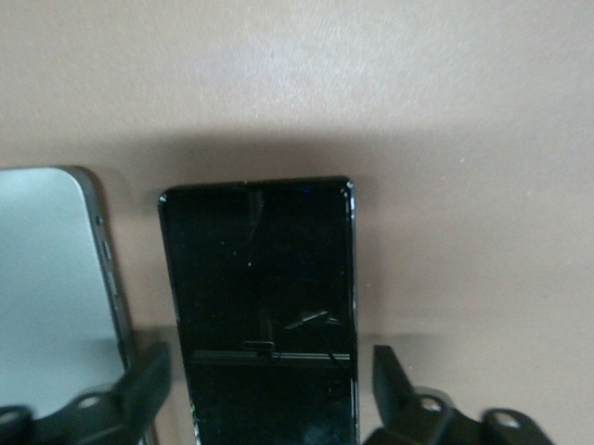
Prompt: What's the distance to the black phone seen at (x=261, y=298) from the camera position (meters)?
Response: Somewhere near 0.139 m.

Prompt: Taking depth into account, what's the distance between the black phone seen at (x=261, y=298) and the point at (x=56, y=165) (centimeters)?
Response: Looks like 9.4 cm.

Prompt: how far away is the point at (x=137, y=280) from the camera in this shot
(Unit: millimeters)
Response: Depth: 149 mm.

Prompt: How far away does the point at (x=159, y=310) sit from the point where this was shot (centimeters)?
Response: 15.3 cm from the camera.

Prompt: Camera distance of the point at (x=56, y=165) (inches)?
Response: Its depth is about 5.4 in.

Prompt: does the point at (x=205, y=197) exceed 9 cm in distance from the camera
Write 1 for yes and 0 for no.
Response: 1

